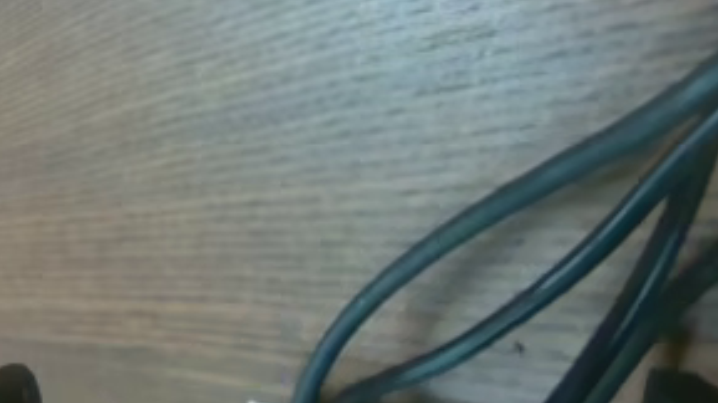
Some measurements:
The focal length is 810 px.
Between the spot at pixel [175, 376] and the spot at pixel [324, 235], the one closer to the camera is the spot at pixel [324, 235].
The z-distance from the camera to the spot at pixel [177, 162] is 18.5 centimeters.
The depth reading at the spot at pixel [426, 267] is 14.0 centimeters.
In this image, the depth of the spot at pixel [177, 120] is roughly 18.1 centimeters.
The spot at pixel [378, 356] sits 16.1 centimeters from the camera.
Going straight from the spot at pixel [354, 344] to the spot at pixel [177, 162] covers 5.9 centimeters.
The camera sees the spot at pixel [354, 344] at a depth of 16.5 centimeters.
